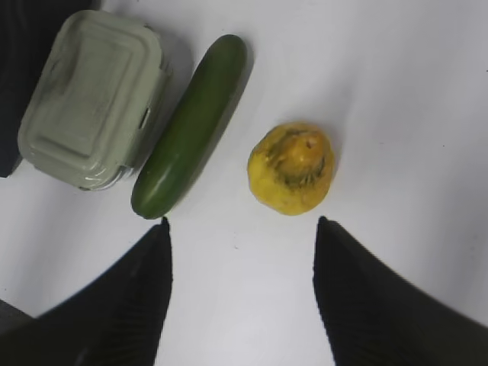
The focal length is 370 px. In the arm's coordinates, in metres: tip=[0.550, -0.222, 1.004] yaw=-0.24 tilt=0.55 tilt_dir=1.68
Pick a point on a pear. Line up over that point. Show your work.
Pear: at (291, 168)
Where the gripper would land: (287, 218)
Gap right in the image ~ 0.008 m
Gap up in the image ~ 0.038 m
Image right, in the arm's axes = (cos(yaw), sin(yaw)) = (cos(-0.24), sin(-0.24)) = (0.971, -0.238)
Image up, in the arm's axes = (-sin(yaw), cos(yaw)) = (0.238, 0.971)
Move = gap right * image right + gap up * image up = 0.008 * (0.971, -0.238) + 0.038 * (0.238, 0.971) = (0.017, 0.035) m
Goal = tip + move = (0.550, -0.222) + (0.017, 0.035) = (0.567, -0.187) m
Length of the move = sqrt(0.017**2 + 0.035**2) = 0.039 m
Already lined up (within 0.02 m)? 0.039 >= 0.02, so no
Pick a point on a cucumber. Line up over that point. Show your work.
Cucumber: at (190, 126)
Where the gripper would land: (287, 218)
Gap right in the image ~ -0.078 m
Gap up in the image ~ 0.079 m
Image right, in the arm's axes = (cos(yaw), sin(yaw)) = (cos(-0.24), sin(-0.24)) = (0.971, -0.238)
Image up, in the arm's axes = (-sin(yaw), cos(yaw)) = (0.238, 0.971)
Move = gap right * image right + gap up * image up = -0.078 * (0.971, -0.238) + 0.079 * (0.238, 0.971) = (-0.057, 0.095) m
Goal = tip + move = (0.550, -0.222) + (-0.057, 0.095) = (0.493, -0.127) m
Length of the move = sqrt((-0.057)**2 + 0.095**2) = 0.111 m
Already lined up (within 0.02 m)? 0.111 >= 0.02, so no
